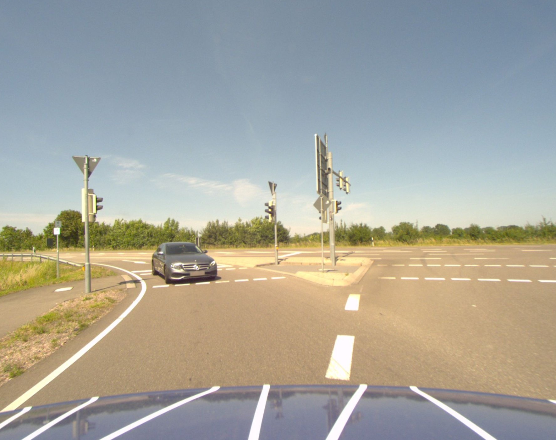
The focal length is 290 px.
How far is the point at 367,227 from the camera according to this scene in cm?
3769

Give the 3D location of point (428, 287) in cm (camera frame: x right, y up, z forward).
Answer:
(437, -198, 841)

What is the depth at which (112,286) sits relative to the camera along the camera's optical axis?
10442 mm

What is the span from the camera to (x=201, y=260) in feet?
34.4

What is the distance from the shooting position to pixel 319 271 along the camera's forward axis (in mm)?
13006

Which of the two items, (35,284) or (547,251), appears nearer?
(35,284)

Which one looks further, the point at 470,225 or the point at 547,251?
the point at 470,225

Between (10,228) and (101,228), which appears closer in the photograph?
(101,228)

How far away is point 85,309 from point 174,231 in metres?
45.7

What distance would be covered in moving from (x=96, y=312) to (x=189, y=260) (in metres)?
3.97

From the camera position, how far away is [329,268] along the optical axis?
14.0 m

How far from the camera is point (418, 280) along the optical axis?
967 cm

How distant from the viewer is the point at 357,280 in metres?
10.1

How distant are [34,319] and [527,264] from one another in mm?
17904

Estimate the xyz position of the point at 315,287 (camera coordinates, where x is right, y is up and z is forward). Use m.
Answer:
(1.17, -2.13, 8.99)

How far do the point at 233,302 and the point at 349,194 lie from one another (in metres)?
16.9

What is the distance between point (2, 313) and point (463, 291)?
12558 mm

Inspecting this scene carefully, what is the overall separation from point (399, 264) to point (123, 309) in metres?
12.6

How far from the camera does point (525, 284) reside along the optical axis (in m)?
8.34

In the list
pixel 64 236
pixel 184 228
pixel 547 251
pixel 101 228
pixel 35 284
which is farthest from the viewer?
pixel 64 236

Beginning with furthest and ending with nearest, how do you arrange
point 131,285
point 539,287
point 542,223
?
1. point 542,223
2. point 131,285
3. point 539,287

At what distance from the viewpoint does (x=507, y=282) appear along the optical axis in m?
8.77

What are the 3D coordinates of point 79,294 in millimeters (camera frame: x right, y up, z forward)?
(-6891, -2572, 9431)
